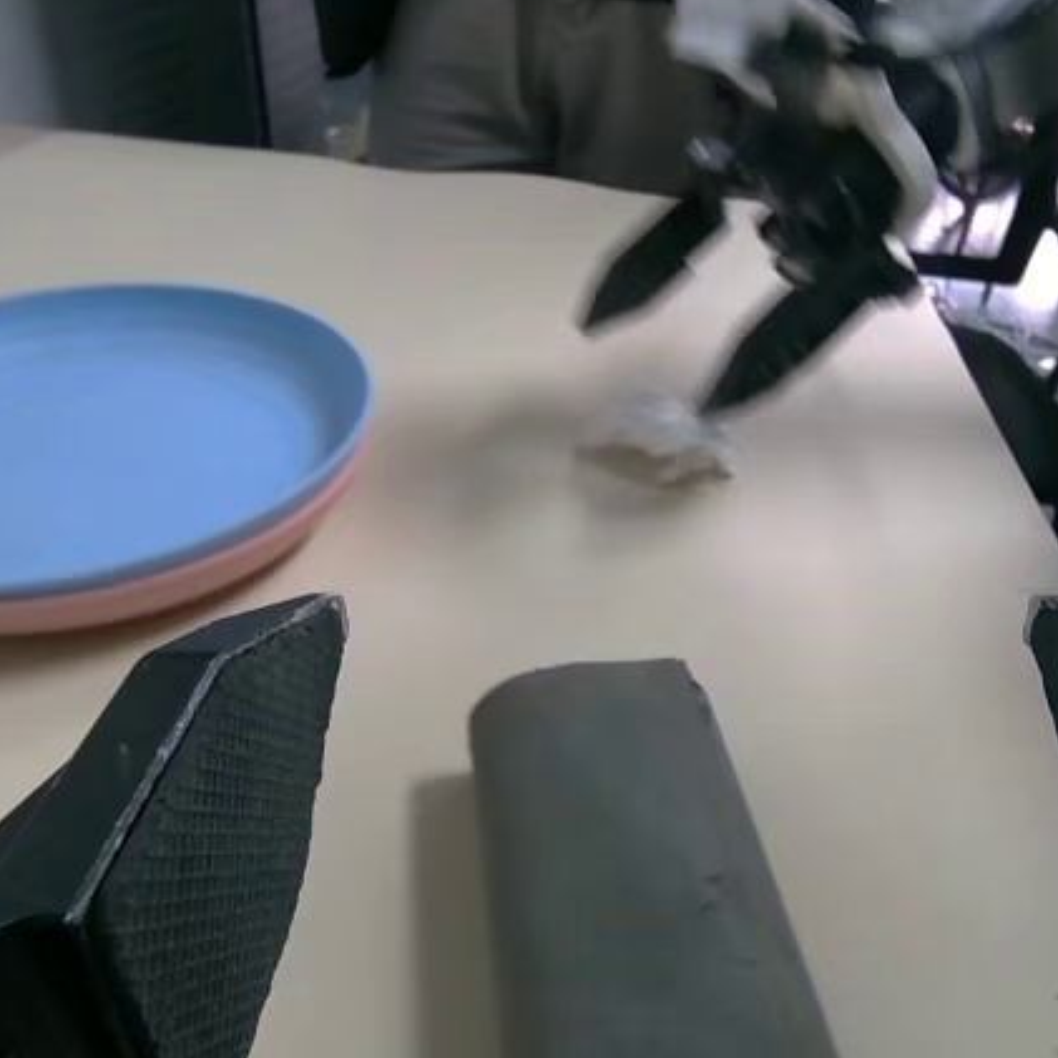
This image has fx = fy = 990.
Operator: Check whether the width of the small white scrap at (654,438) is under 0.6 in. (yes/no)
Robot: No
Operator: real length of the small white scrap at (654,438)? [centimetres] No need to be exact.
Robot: 6 cm
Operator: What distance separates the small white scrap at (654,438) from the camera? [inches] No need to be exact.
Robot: 15 in
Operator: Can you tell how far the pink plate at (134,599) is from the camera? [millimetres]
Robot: 266 mm
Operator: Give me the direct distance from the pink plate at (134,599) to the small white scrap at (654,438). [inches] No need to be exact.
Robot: 7 in
